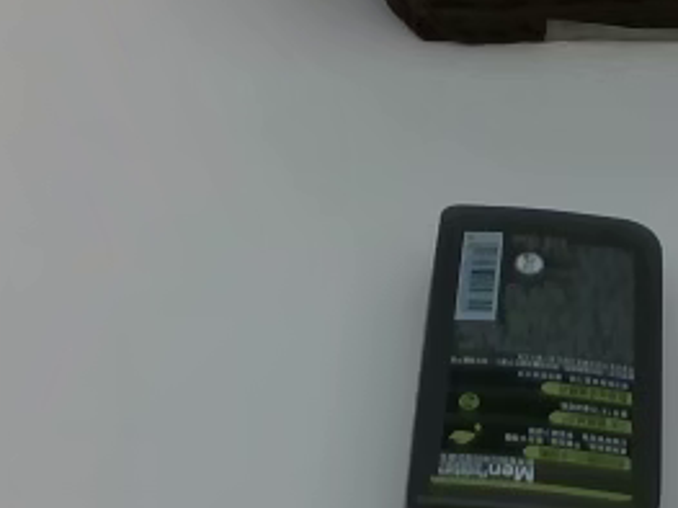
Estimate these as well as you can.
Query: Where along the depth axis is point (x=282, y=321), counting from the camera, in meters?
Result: 0.460
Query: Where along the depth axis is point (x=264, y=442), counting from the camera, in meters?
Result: 0.433
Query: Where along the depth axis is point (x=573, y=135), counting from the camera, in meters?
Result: 0.507
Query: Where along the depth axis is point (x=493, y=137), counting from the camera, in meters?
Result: 0.507
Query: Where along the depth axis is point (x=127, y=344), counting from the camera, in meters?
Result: 0.454
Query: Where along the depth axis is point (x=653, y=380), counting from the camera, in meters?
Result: 0.405
